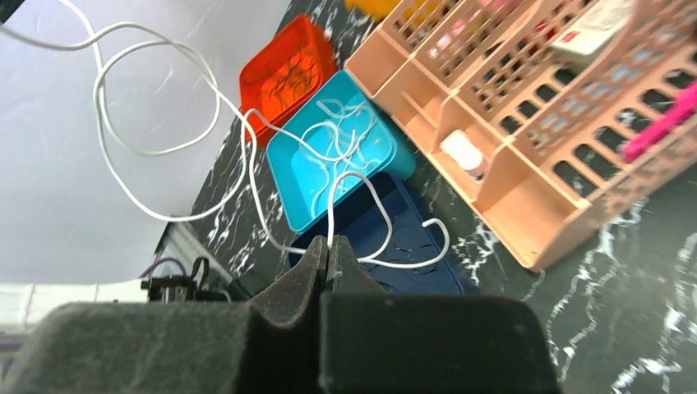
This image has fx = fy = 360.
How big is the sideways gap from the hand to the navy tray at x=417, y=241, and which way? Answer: 0.091 meters right
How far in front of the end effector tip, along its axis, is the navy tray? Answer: 0.153 meters
